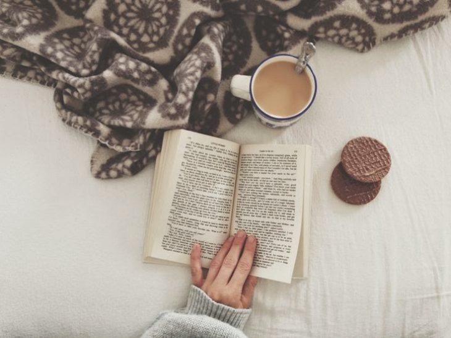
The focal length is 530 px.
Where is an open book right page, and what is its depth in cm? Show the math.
Pixel: (270, 205)
Edge pixels: (269, 144), (273, 279)
Span in pixels = sqrt((273 - 269)**2 + (279 - 144)**2) = 135 px
Physical span ~ 18.0 cm
Depth = focal length * physical span / span in pixels = 530 * 18.0 / 135 = 70.7 cm
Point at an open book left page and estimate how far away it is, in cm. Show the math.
Pixel: (191, 196)
Edge pixels: (175, 261), (205, 136)
Span in pixels = sqrt((205 - 175)**2 + (261 - 136)**2) = 129 px
Physical span ~ 17.1 cm
Depth = focal length * physical span / span in pixels = 530 * 17.1 / 129 = 70.3 cm
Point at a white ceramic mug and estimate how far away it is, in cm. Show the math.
Pixel: (248, 87)
Edge pixels: (230, 84), (314, 100)
Span in pixels = sqrt((314 - 230)**2 + (100 - 84)**2) = 86 px
Physical span ~ 11.1 cm
Depth = focal length * physical span / span in pixels = 530 * 11.1 / 86 = 68.4 cm
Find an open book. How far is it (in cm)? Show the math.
Pixel: (231, 201)
Edge pixels: (152, 189), (309, 215)
Span in pixels = sqrt((309 - 152)**2 + (215 - 189)**2) = 159 px
Physical span ~ 21.2 cm
Depth = focal length * physical span / span in pixels = 530 * 21.2 / 159 = 70.7 cm
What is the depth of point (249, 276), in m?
0.700
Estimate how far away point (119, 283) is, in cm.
70.0
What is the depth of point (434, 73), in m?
0.745
